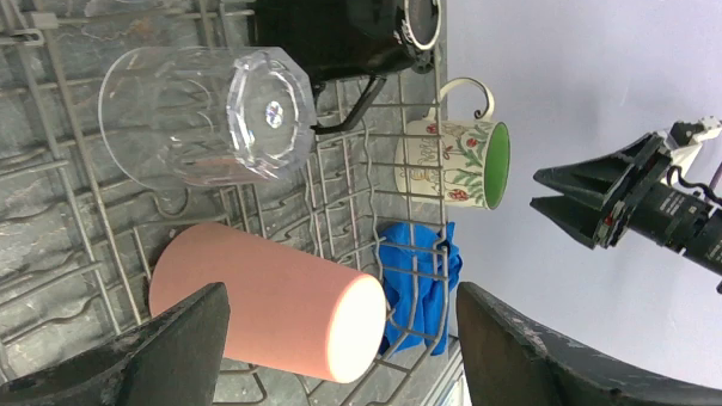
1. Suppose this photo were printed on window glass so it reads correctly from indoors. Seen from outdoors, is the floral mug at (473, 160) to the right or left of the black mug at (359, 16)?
Left
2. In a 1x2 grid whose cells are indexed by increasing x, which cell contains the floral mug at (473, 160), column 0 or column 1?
Column 1
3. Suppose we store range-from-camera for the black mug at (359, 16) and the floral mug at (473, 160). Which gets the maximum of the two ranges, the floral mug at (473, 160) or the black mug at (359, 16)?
The floral mug
